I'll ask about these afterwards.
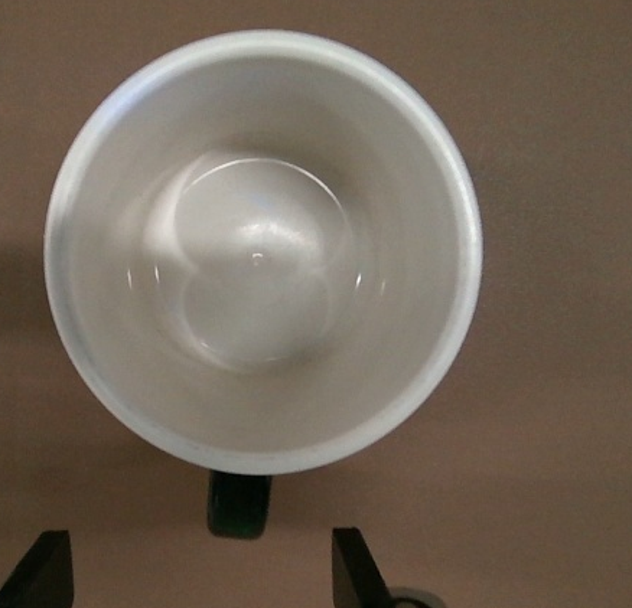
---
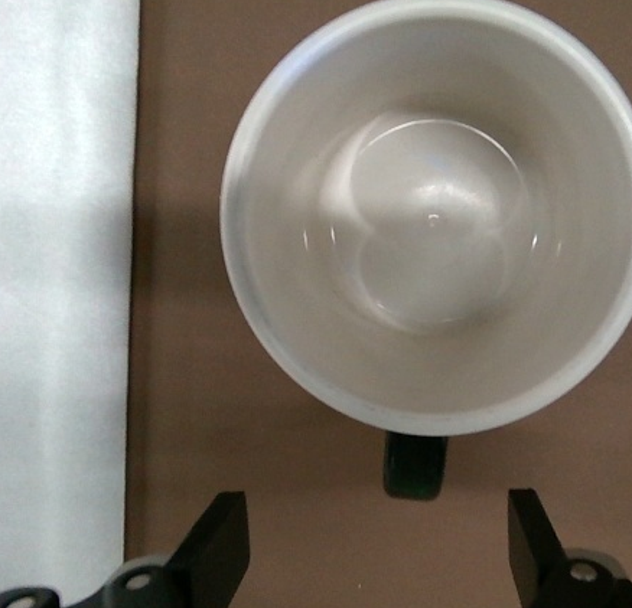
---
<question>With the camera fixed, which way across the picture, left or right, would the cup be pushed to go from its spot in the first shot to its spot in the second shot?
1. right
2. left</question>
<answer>1</answer>
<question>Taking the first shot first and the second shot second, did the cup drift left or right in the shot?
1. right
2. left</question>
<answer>1</answer>
